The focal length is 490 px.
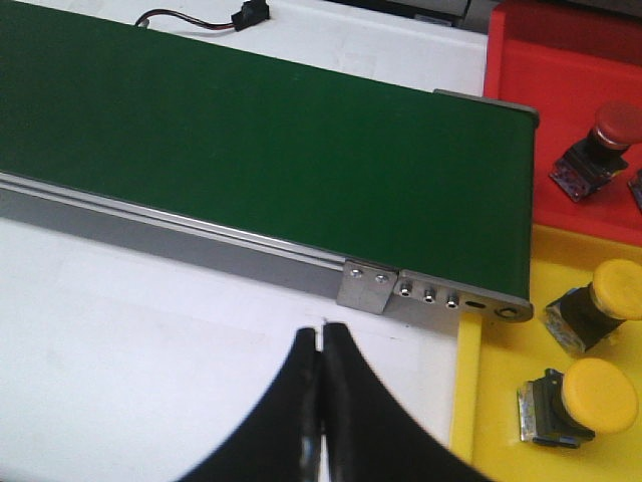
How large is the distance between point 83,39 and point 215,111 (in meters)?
0.122

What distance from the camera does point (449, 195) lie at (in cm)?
32.1

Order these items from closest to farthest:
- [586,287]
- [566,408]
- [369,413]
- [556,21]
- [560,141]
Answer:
[369,413], [566,408], [586,287], [560,141], [556,21]

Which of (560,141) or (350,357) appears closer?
(350,357)

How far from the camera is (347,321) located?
349mm

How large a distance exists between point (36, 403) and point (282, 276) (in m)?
0.175

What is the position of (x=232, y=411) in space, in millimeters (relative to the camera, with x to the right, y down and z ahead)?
(-54, 115, 316)

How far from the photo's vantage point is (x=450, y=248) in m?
0.302

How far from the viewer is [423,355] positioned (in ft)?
1.115

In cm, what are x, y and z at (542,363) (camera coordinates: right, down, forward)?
(15.3, 9.1, 34.0)

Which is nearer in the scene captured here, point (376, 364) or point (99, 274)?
point (376, 364)

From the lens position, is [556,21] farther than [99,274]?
Yes

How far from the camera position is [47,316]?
0.341 m

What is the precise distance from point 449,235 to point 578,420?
11.9 cm

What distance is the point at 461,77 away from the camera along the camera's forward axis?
1.556ft

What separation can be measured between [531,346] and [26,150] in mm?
361

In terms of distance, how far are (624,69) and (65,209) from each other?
523 millimetres

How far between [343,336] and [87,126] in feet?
0.960

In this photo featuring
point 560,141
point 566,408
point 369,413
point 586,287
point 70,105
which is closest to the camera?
point 369,413

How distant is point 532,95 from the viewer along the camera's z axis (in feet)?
1.525

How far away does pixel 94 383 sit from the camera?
321 millimetres

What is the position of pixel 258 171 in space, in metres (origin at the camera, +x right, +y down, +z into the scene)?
(-0.039, -0.038, 0.323)

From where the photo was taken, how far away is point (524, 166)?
1.099 ft
